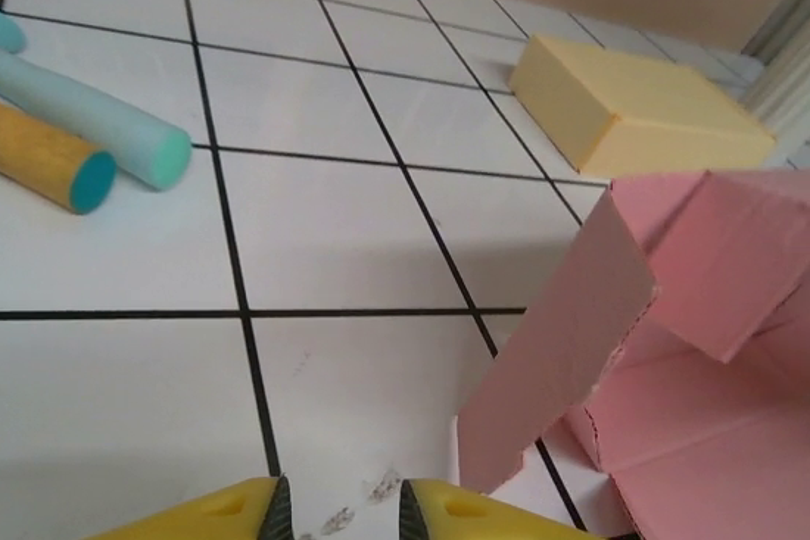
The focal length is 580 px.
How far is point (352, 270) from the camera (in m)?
0.245
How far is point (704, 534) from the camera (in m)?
0.204
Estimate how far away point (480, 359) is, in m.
0.232
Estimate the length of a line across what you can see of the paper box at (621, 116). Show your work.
True size ≈ 17.5 cm
Endpoints: (516, 94), (772, 149)
Apparent size = sqrt((772 - 516)^2 + (149 - 94)^2) = 262 px
